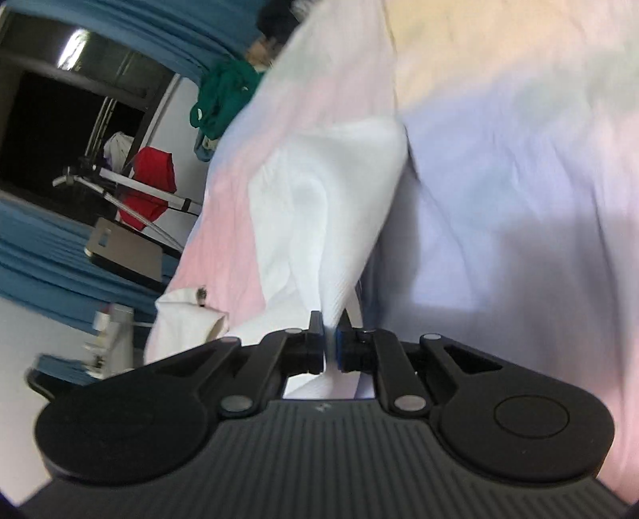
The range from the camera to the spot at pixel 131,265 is 109.2 centimetres.
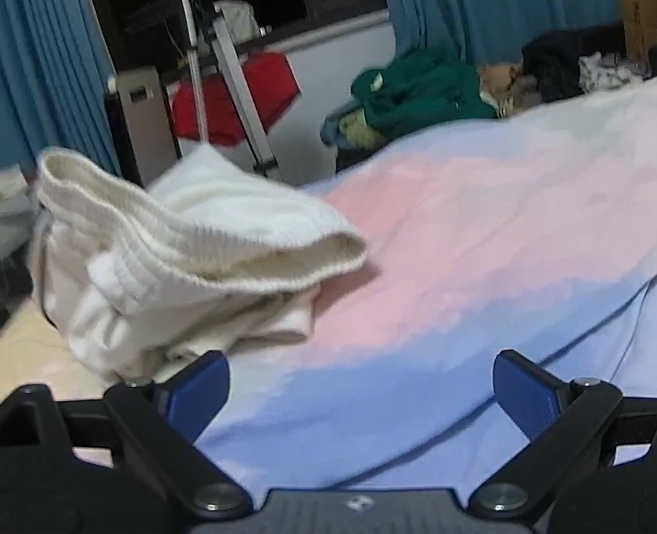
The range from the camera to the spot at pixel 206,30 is 120.7 centimetres.
